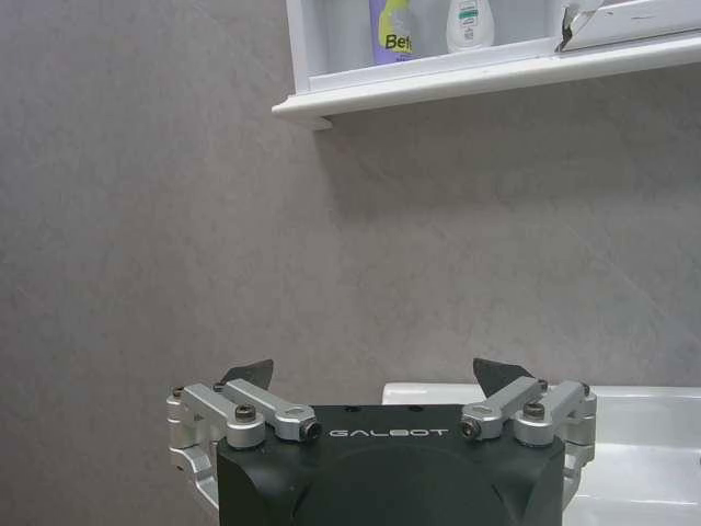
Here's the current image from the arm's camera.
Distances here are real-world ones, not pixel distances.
The straight-line distance between point column 296, row 273 and point column 325, row 31 is 328 mm.
The distance between the lens and point column 325, row 31 is 548 mm.
Point column 296, row 273 has a depth from the camera of 633 mm.
The Euclidean distance from point column 314, row 206 to point column 472, row 330 measures 277 mm.
Judging by eye, point column 124, row 238 is 699 mm from the camera.
